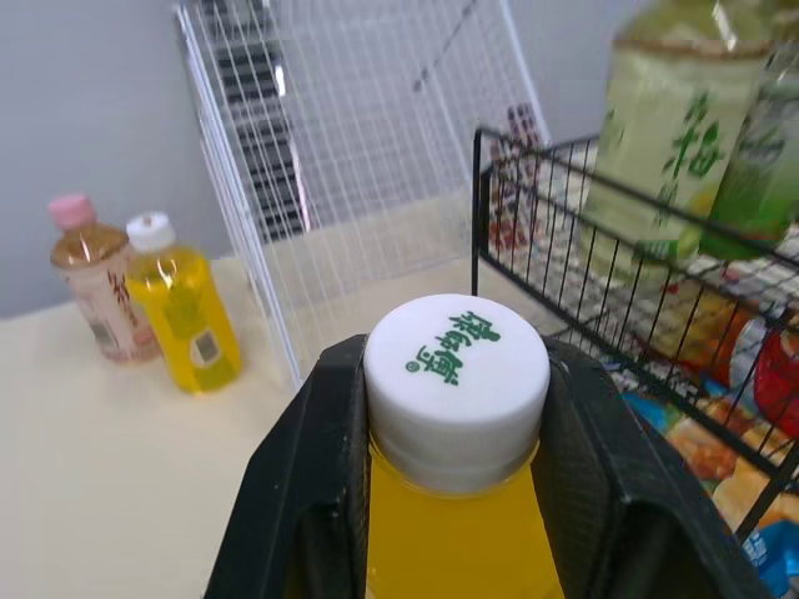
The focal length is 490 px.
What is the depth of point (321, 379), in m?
0.075
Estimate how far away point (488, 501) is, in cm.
8.3
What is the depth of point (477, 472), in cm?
7.6
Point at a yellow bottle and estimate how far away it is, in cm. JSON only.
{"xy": [170, 280], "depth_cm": 36.3}
